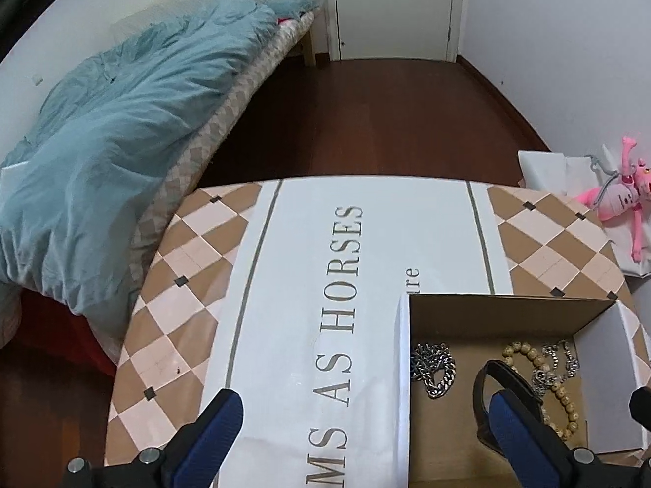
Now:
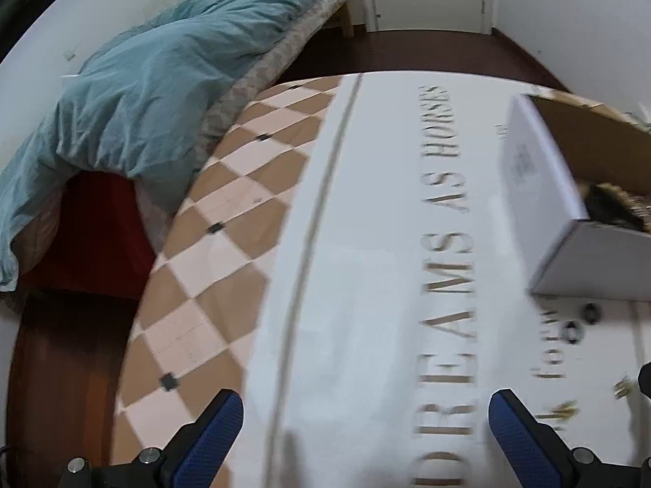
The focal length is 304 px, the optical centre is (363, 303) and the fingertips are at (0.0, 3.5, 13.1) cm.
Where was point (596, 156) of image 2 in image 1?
[503, 319]
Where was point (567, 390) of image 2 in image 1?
out of view
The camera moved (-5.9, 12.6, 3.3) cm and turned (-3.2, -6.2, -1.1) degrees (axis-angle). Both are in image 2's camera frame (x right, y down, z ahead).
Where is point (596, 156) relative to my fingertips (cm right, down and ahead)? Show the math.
Match in image 1: (503, 319)
Lens distortion: too large to triangulate
Depth ≈ 16.9 cm
Right of the camera ≈ 18.8 cm
Down from the camera ≈ -11.9 cm
Offset = (right, down, depth) - fingertips = (18.8, -11.9, 16.9) - (0.0, 3.5, 13.1) = (18.8, -15.4, 3.8) cm
Is that point where the fingertips would close? no
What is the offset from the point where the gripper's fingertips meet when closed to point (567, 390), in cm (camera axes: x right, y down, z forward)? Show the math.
Match in image 1: out of view, so can't triangulate
Depth ≈ 13.6 cm
Right of the camera ≈ 11.3 cm
Down from the camera ≈ 4.9 cm
Offset = (right, down, depth) - fingertips = (11.3, 4.9, 13.6) - (0.0, 3.5, 13.1) = (11.3, 1.4, 0.5) cm
Is that point where the fingertips would close? no
